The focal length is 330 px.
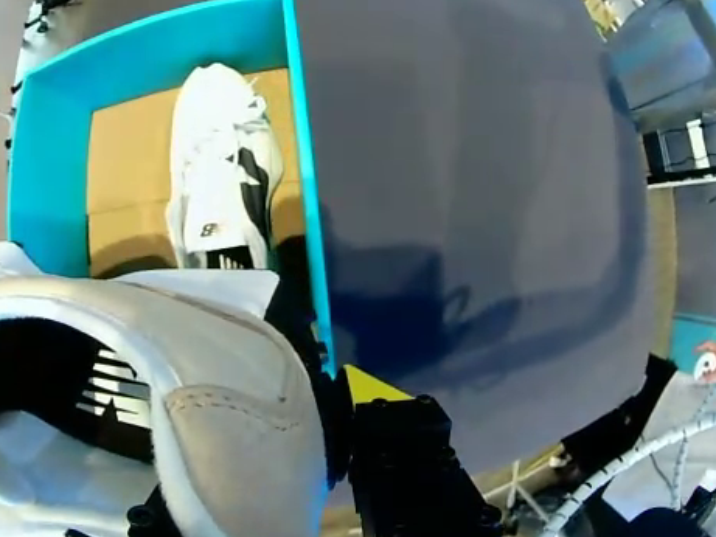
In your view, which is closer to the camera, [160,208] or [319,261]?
[319,261]

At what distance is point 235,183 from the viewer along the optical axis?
0.254 m

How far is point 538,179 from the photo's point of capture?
0.397 metres

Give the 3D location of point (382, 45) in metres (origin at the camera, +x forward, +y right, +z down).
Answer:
(0.354, 0.041, -0.285)

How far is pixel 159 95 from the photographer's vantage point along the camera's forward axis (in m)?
0.310

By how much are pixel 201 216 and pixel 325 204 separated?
5.85 inches

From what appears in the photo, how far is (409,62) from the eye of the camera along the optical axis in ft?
1.182

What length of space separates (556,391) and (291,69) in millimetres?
551

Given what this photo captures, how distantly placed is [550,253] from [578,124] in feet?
0.736

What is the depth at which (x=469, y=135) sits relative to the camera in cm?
37.8

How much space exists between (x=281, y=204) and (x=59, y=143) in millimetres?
284

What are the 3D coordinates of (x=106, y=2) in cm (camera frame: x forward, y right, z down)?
(27.8, -39.9, -43.6)

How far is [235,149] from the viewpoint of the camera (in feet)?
0.861

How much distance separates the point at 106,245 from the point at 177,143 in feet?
0.580

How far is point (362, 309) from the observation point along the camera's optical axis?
37.0cm

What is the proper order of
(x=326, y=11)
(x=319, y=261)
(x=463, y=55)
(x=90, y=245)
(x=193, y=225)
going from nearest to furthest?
1. (x=319, y=261)
2. (x=193, y=225)
3. (x=90, y=245)
4. (x=326, y=11)
5. (x=463, y=55)

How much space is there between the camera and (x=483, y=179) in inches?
15.10

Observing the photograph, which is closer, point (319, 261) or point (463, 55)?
point (319, 261)

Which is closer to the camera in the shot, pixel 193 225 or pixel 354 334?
pixel 193 225

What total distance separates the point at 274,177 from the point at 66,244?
259 mm

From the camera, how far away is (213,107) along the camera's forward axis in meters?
0.254

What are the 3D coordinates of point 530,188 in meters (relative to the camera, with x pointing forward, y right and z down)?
(0.396, 0.238, -0.103)

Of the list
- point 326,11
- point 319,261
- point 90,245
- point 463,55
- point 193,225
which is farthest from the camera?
point 463,55
